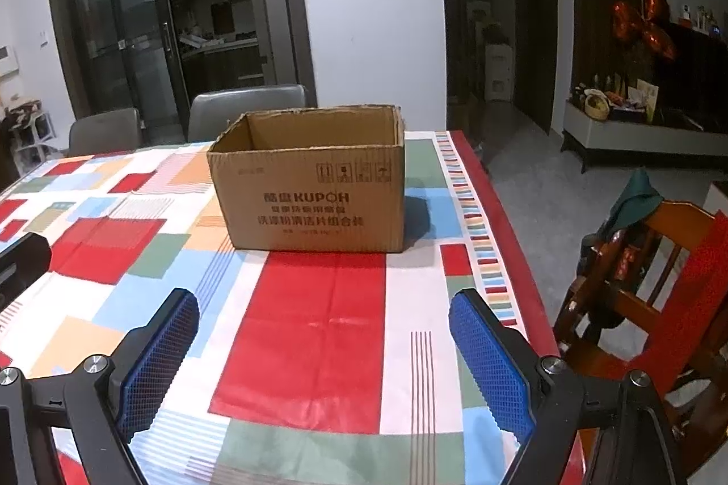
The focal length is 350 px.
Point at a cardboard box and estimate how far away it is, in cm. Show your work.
Position in the image: (301, 178)
Edges: (212, 178), (404, 178)
Apparent size = 404 - 212 = 192 px
True size ~ 23.0 cm
Depth = focal length * true size / apparent size = 350 * 23.0 / 192 = 41.9 cm
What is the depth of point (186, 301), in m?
0.105
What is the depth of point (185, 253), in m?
0.486
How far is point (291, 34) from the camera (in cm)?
149.5
